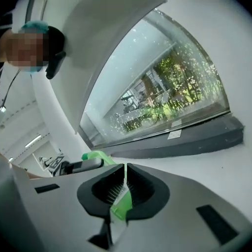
Query: Estimate the true distance between the spot at (84,163) and the spot at (117,160). Give it in inches. Format: JSON
Result: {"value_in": 11.7}
Query: Please report the distance between the lens and the spot at (94,163). Give it in inches. Format: JSON
Result: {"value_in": 6.9}
Query: What's farther from the viewpoint: the spot at (117,160) or the spot at (62,111)? Format: JSON
Result: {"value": "spot at (62,111)"}
Query: Give the range difference of the spot at (74,155) relative to the spot at (84,163). Give it in inches. Format: JSON
Result: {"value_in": 14.4}
Query: How much distance separates the camera from the spot at (128,156) (inches)? Format: JSON
Result: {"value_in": 14.8}
Query: need distance the spot at (62,111) to the spot at (74,155)
Give it in inches. Format: JSON
Result: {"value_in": 16.1}
Query: Find the depth of the spot at (184,153). Give it in inches. Format: JSON
Result: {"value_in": 6.6}
